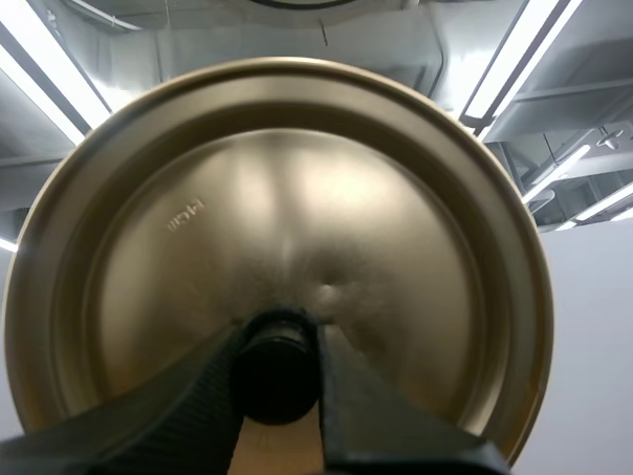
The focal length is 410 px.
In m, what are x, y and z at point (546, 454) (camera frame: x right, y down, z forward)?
(0.249, 0.235, 0.430)

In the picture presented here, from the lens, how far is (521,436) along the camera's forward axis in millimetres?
147

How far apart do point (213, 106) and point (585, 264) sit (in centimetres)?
54.3

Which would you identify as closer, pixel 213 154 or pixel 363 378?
pixel 363 378

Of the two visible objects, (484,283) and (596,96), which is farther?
(596,96)

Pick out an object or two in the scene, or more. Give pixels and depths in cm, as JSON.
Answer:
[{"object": "golden lid", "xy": [288, 231], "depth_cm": 15.5}]

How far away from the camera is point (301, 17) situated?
1395mm

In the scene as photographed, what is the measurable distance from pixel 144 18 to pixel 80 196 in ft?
7.314

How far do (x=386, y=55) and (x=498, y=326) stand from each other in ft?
6.438

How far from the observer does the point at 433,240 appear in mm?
158

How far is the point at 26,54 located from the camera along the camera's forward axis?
55.55 inches

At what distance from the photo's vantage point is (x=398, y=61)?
191.6 centimetres

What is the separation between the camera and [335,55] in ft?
6.036

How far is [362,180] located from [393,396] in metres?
0.098

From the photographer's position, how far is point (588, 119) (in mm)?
2437

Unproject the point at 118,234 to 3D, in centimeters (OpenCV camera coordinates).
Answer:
(-7.4, -0.1, 15.5)

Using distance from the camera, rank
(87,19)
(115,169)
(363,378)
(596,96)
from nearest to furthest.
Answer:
(363,378)
(115,169)
(87,19)
(596,96)

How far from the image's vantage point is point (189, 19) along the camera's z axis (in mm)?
1964
